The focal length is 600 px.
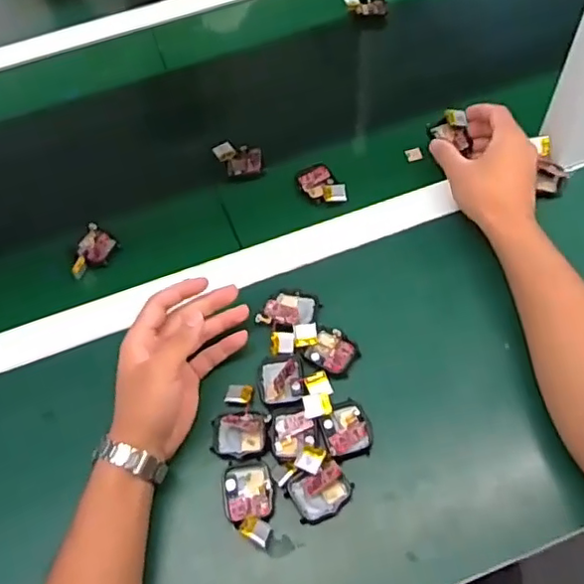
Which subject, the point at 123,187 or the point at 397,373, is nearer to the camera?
the point at 397,373

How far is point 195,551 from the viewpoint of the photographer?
44.2 centimetres

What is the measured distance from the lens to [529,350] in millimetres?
490

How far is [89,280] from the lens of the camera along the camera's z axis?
59.0 centimetres

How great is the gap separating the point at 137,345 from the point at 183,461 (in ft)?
0.325

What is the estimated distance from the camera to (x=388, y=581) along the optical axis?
0.432 metres

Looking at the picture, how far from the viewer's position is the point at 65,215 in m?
0.743

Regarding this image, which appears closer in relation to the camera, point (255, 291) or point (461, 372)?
point (461, 372)

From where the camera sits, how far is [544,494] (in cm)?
44.8

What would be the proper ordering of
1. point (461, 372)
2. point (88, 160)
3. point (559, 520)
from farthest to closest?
point (88, 160)
point (461, 372)
point (559, 520)

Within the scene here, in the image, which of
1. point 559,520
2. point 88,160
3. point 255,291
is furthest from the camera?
point 88,160

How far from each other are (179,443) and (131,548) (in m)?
0.083

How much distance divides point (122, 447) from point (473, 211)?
356mm

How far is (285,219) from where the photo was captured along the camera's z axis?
2.003 feet

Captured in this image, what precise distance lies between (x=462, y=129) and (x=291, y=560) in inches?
17.03

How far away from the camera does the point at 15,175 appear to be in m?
0.703

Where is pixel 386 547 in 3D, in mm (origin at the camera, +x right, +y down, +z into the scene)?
(70, 188, 442)

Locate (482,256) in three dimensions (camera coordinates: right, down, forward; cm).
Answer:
(16.8, -3.1, 53.0)

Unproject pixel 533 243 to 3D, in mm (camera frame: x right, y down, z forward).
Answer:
(203, -40, 503)

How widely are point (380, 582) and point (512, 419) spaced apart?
16.2cm

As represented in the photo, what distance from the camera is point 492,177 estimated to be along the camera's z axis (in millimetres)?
519

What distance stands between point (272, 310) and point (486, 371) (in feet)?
0.616

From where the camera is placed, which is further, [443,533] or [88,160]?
[88,160]
